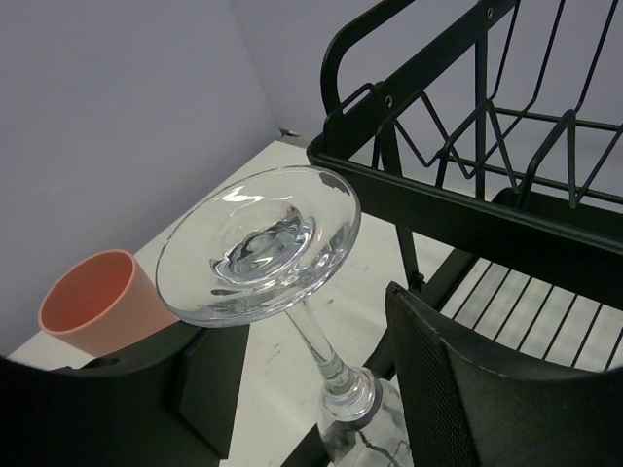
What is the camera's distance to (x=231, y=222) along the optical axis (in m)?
0.122

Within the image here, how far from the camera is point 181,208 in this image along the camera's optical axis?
62.5 cm

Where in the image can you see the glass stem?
(326, 365)

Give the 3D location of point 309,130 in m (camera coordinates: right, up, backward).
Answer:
(-0.017, 0.183, -0.645)

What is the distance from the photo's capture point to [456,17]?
0.358 metres

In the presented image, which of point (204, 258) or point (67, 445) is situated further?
point (204, 258)

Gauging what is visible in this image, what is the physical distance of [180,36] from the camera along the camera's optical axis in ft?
1.753

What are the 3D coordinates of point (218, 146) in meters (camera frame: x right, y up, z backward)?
(-0.168, 0.155, -0.638)

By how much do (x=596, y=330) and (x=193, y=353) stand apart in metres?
0.325

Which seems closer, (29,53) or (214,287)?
(214,287)

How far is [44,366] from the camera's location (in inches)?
17.54

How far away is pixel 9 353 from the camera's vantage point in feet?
1.669

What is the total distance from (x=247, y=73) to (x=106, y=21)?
21.8cm

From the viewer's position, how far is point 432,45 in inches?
6.83

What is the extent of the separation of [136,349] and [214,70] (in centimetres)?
59.1

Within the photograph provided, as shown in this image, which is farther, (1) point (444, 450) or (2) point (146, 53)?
(2) point (146, 53)

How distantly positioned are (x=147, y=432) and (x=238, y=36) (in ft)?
2.116

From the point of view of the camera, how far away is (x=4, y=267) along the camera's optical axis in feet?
1.558
